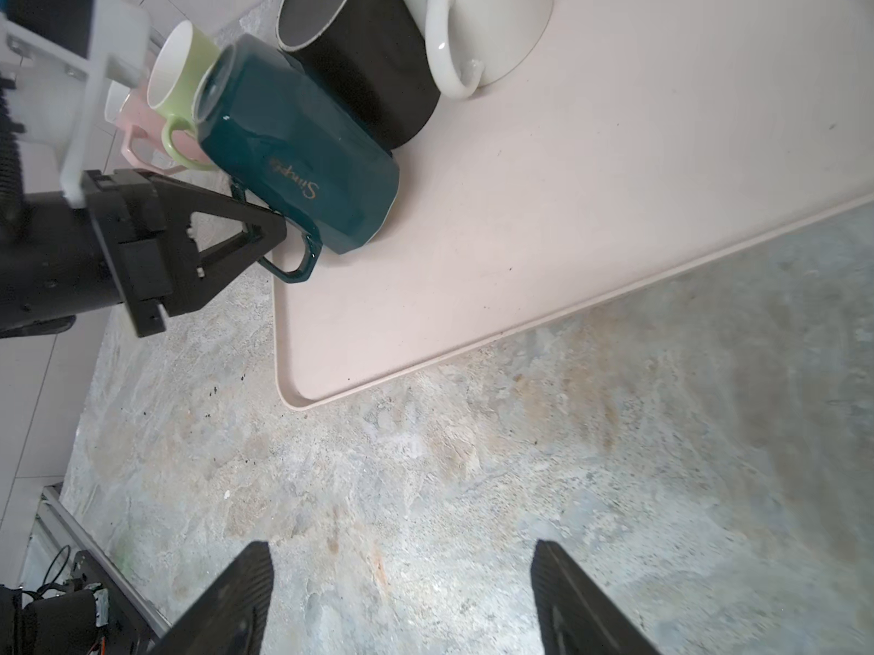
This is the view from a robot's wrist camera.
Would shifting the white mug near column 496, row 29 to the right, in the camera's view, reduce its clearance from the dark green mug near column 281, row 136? No.
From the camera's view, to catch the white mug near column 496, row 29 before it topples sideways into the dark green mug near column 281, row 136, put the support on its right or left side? Left.
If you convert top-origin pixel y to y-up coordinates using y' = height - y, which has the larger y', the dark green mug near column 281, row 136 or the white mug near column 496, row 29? The white mug.
